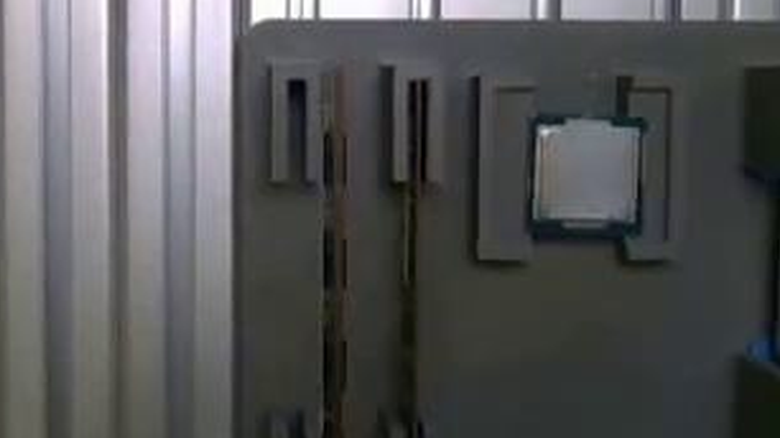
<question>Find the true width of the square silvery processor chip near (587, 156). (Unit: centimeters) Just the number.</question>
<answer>3.4</answer>
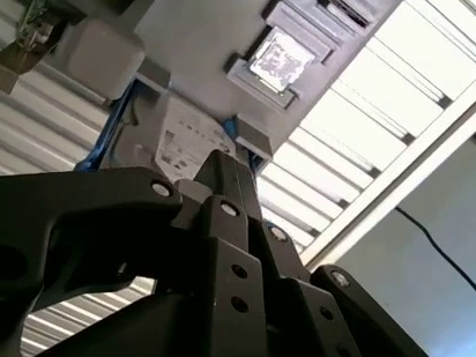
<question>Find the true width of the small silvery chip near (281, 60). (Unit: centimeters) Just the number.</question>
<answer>3.6</answer>
